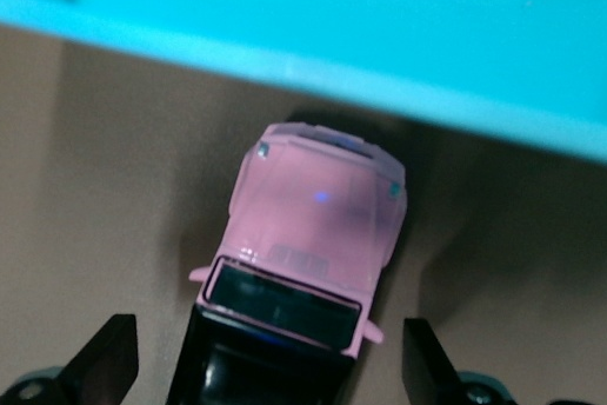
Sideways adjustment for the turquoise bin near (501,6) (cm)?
Looks like 7.7 centimetres right.
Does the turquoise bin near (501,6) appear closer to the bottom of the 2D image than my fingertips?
No.
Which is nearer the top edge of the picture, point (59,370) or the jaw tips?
The jaw tips are nearer the top of the picture than point (59,370).
